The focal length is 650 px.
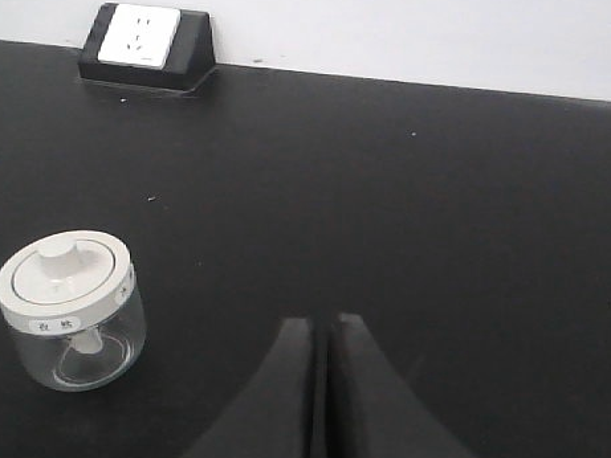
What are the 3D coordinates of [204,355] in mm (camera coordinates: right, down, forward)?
(-71, 90, 471)

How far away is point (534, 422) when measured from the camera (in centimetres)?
42.0

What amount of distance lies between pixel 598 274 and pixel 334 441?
0.490 metres

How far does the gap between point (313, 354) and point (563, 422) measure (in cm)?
36.7

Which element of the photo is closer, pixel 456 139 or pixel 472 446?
pixel 472 446

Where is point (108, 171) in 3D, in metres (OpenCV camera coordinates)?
(-0.200, -0.059, 0.667)

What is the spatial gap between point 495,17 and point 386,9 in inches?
5.00

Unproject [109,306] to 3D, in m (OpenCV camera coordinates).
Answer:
(-0.120, 0.047, 0.407)

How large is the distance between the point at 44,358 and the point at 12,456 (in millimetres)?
60

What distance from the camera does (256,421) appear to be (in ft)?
0.285

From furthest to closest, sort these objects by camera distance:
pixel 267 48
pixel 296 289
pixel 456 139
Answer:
pixel 267 48
pixel 456 139
pixel 296 289

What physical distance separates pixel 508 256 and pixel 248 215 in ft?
0.763

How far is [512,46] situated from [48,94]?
56.2cm

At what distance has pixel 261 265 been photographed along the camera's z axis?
54.7cm

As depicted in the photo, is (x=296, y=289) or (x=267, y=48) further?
(x=267, y=48)

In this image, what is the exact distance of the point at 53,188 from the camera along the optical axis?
64.2cm

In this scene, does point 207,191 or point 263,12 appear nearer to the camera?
point 207,191

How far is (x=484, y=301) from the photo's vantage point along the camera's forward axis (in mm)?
507

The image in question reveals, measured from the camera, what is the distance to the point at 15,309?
15.59 inches

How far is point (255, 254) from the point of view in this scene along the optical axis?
0.558m

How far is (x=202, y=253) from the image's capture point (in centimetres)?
56.1

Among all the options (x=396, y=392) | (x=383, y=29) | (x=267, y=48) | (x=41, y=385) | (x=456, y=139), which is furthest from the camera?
(x=267, y=48)

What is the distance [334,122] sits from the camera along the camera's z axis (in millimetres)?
742
